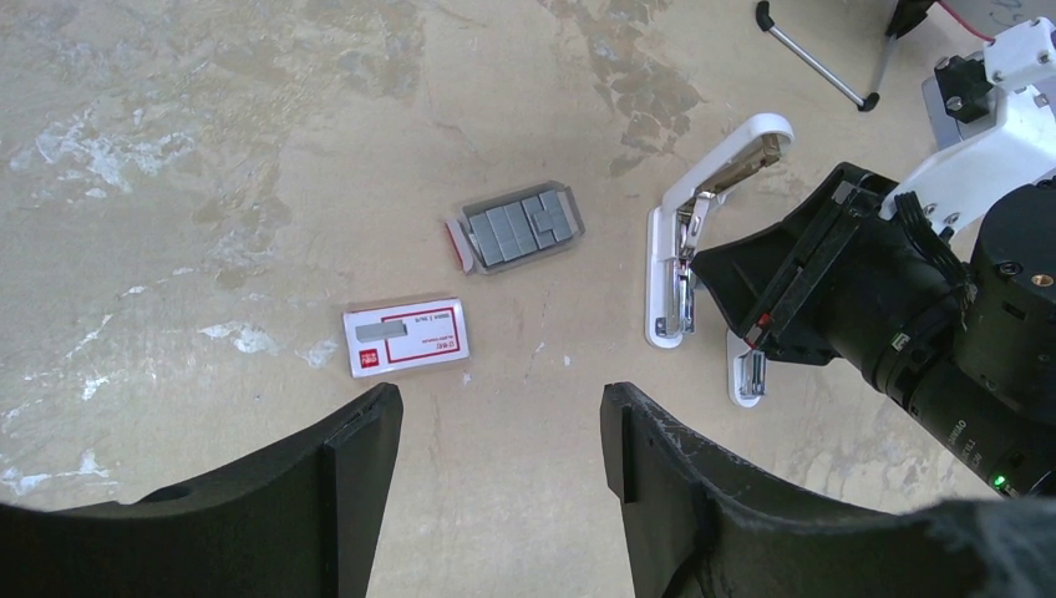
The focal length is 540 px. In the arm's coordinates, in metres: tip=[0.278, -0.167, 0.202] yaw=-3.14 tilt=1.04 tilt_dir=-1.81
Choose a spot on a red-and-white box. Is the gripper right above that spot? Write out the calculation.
Red-and-white box: pixel (401, 336)
Spot straight below the gripper: (400, 391)
Error right in the picture ~ -0.003 m
Error up in the picture ~ 0.031 m
Picture right, in the arm's axes = (cos(yaw), sin(yaw)) = (cos(-3.14), sin(-3.14)) = (-1.000, -0.002)
Picture up, in the arm's axes = (-sin(yaw), cos(yaw)) = (0.002, -1.000)
Move = error right * picture right + error up * picture up = -0.003 * (-1.000, -0.002) + 0.031 * (0.002, -1.000) = (0.003, -0.031) m
Goal = tip + move = (0.278, -0.167) + (0.003, -0.031) = (0.281, -0.198) m
Distance to move = sqrt(0.003**2 + (-0.031)**2) = 0.031 m
Lined up (within 0.02 m)? 0.031 >= 0.02, so no
